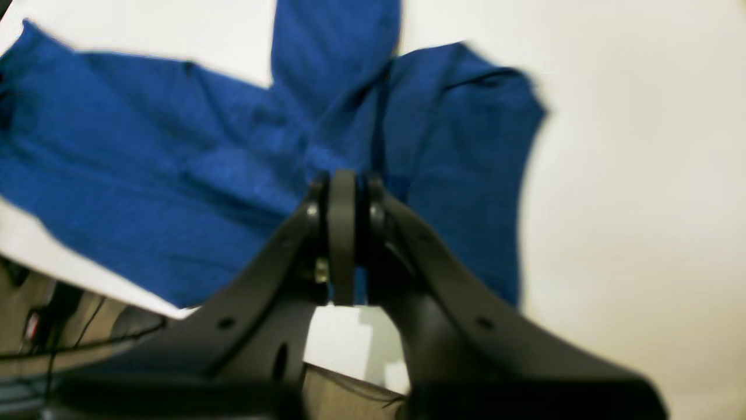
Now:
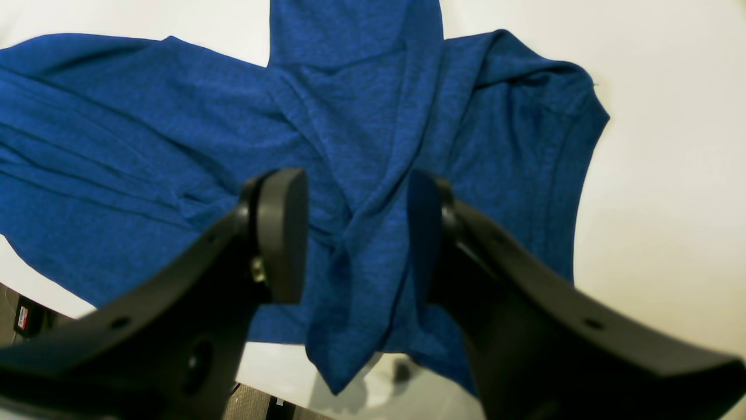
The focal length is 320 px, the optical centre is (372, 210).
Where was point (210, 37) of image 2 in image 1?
[227, 58]
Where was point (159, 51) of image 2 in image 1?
[185, 73]
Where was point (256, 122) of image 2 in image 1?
[264, 125]
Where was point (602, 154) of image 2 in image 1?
[548, 141]
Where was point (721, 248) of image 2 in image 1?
[649, 214]
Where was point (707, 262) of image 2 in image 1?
[637, 227]
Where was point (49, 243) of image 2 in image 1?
[89, 231]
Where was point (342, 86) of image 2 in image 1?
[333, 94]
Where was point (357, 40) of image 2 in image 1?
[346, 57]
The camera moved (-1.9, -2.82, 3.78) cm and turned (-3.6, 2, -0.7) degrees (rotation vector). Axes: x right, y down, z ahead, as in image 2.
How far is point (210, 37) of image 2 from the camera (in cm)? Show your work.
Match in image 1: (227, 58)
Lens distortion: small
Without the rotation = (227, 58) rotated by (3.6, -2, 0.7) degrees = (210, 28)
Parallax in y = 28 - 37 = -9 px, too small to triangulate
Estimated depth ≈ 25.6 cm
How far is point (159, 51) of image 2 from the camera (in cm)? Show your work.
Match in image 1: (185, 73)
Lens distortion: small
Without the rotation = (185, 73) rotated by (3.6, -2, 0.7) degrees = (166, 43)
Parallax in y = 43 - 51 = -8 px, too small to triangulate
Estimated depth ≈ 25.5 cm
